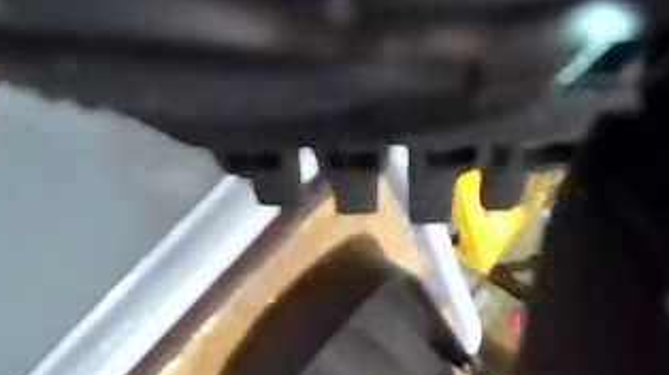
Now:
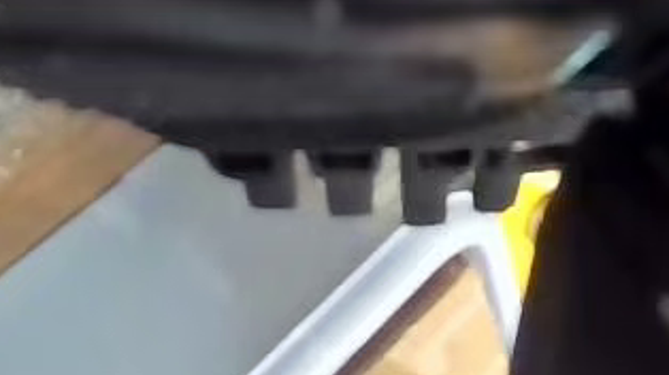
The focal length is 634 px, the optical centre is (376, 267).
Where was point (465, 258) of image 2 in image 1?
hidden
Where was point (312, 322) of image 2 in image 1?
[188, 218]
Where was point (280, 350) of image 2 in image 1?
[155, 249]
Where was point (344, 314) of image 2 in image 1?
[222, 207]
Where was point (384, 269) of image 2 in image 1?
hidden
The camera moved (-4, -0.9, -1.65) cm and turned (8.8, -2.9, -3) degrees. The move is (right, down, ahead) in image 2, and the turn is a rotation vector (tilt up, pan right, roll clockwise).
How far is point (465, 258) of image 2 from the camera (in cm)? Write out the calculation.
Same point in image 1: hidden, so can't triangulate
Depth ≈ 34.3 cm
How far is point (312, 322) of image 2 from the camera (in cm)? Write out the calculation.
Same point in image 1: (188, 218)
Lens distortion: small
Corrected for the turn = (188, 218) rotated by (-8.8, 2.9, 3) degrees = (223, 307)
Parallax in x = 223 − 312 = -89 px
Pixels from centre = 223 − 376 = -153 px
Depth = (focal length × move right − pixels from centre × move ahead) ÷ parallax = (634 × (-4) − (-153) × (-1.65)) ÷ (-89) = (-2536 − 252.45) ÷ (-89) = -2788.45 ÷ (-89) = 31.3 cm
